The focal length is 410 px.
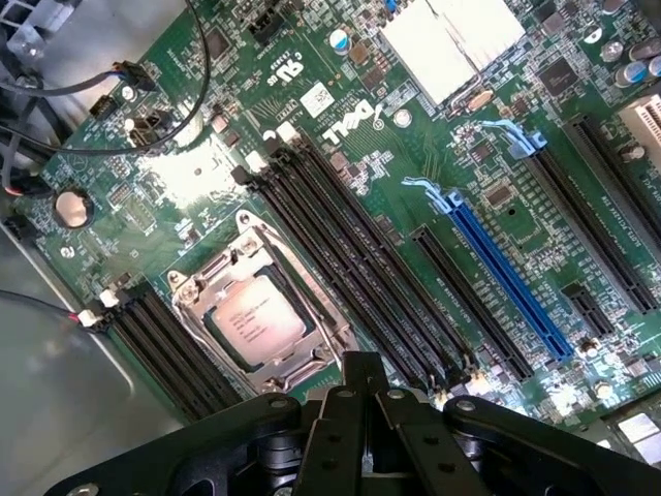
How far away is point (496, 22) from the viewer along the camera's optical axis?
0.538 ft

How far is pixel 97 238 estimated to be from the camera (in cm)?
23.5

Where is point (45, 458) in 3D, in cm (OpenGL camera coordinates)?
(-13.1, -9.5, -18.6)

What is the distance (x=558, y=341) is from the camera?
0.187m

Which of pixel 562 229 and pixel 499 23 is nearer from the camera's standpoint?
pixel 499 23

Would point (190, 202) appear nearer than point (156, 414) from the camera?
Yes

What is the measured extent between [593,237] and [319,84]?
0.141 meters

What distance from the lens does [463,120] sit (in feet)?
0.604

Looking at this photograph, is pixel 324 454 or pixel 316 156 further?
pixel 316 156

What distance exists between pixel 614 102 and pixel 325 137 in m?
0.126

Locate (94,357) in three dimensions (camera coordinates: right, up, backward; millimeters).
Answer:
(-138, -61, -235)

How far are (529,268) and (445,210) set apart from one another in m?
0.053

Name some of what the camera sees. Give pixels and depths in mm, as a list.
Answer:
- metal-framed socket [219, 271]: 219 mm
- heat sink [449, 42]: 169 mm
- green motherboard [146, 176]: 220 mm
- cpu [256, 315]: 217 mm

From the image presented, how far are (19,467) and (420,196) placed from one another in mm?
217

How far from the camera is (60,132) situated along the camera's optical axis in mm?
242

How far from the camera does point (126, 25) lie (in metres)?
0.220

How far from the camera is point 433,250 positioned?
19.0 centimetres

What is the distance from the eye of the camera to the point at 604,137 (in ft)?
0.545
